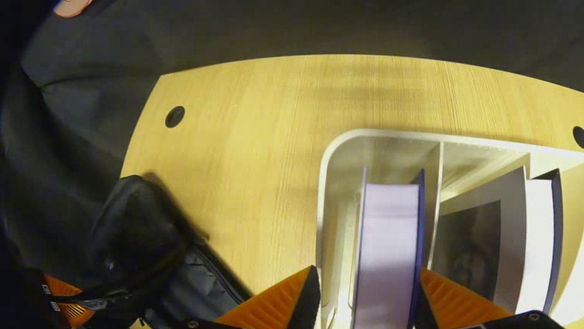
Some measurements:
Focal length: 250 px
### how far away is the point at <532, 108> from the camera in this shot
284 millimeters

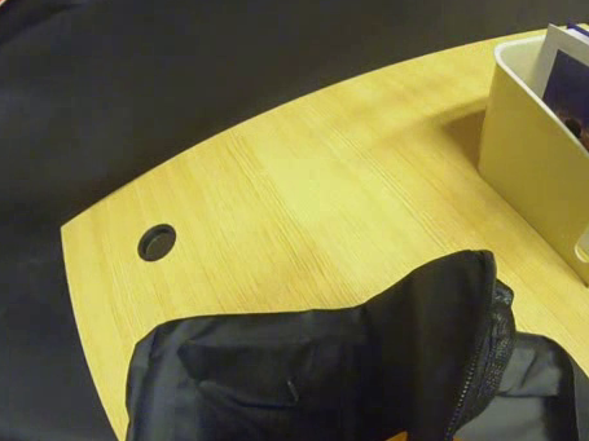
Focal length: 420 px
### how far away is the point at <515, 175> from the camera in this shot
416 millimeters

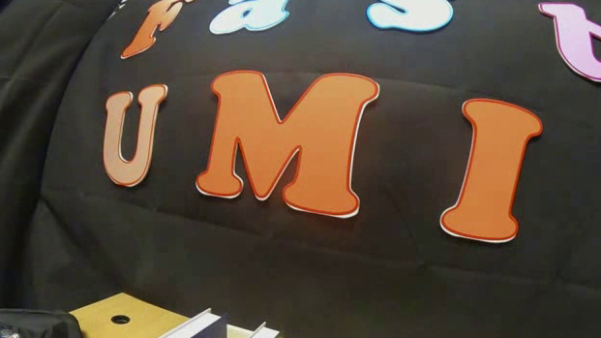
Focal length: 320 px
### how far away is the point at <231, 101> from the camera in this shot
683 millimeters

